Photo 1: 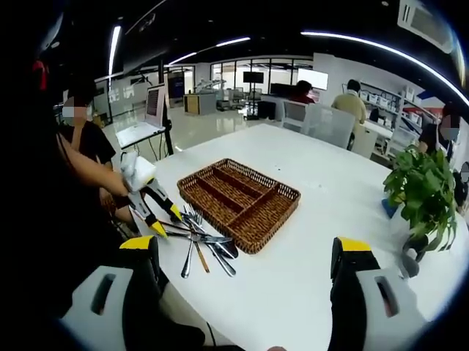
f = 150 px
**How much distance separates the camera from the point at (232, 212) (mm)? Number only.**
459

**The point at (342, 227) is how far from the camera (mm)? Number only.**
399

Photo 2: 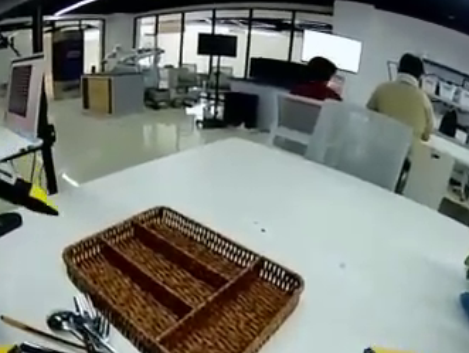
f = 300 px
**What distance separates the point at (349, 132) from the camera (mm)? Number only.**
1224

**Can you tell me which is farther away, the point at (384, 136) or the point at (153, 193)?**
point at (384, 136)

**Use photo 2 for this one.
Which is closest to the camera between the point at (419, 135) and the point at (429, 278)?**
point at (429, 278)

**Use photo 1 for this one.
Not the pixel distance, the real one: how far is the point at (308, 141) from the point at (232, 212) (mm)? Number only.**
815

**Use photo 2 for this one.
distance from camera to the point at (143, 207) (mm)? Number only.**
717

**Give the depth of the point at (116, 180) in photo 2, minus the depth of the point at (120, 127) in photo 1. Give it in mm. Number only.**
-3213

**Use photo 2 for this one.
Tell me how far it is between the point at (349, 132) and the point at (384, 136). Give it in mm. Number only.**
160

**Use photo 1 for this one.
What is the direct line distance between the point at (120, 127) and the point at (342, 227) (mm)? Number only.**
6229

